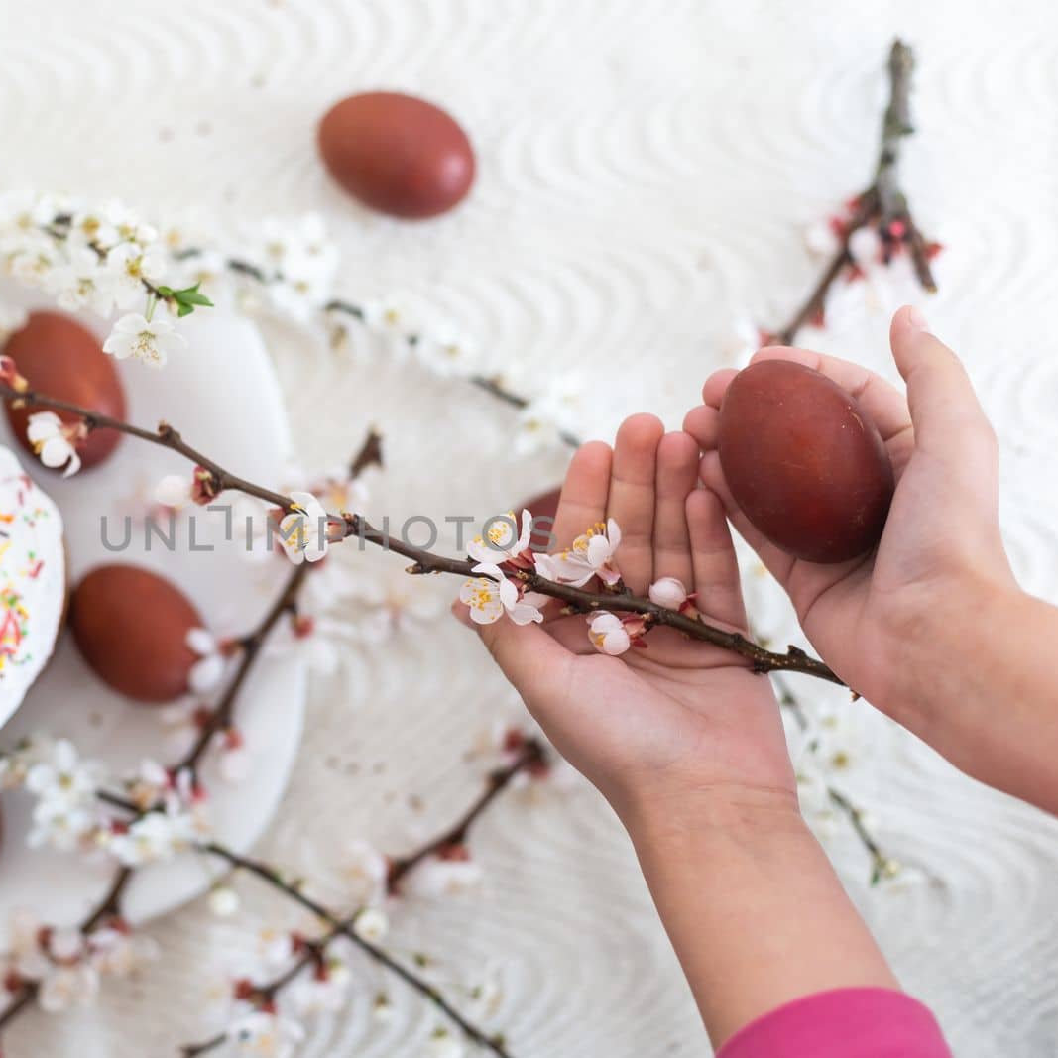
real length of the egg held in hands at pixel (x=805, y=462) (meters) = 0.06
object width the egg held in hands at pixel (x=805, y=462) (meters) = 0.04
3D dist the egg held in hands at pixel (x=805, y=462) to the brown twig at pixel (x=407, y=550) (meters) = 0.11
